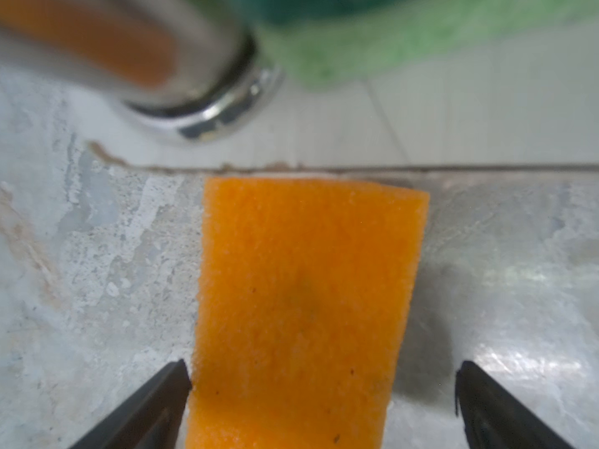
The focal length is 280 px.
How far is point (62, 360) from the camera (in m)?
0.132
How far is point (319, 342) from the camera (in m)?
0.089
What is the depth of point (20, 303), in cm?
13.2
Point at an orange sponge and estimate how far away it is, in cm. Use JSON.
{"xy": [312, 247], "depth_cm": 8.6}
